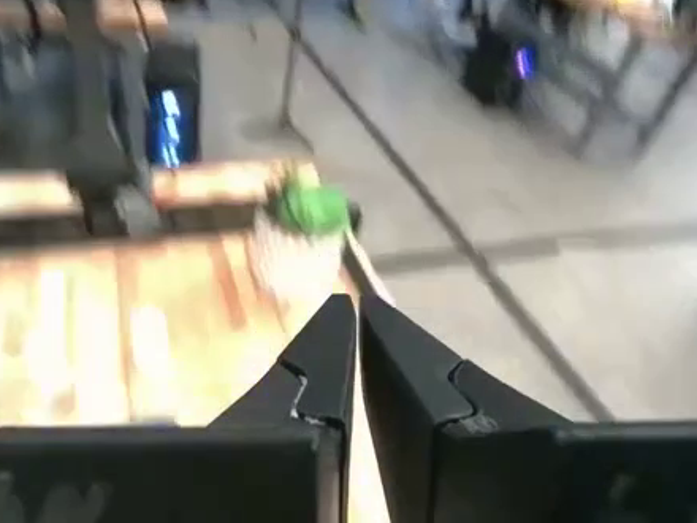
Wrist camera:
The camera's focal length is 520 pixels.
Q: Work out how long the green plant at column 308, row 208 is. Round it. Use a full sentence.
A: Based on the photo, the length of the green plant at column 308, row 208 is estimated at 11 cm.
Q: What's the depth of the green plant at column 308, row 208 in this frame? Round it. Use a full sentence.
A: Measured from the camera, the green plant at column 308, row 208 is 70 cm away.
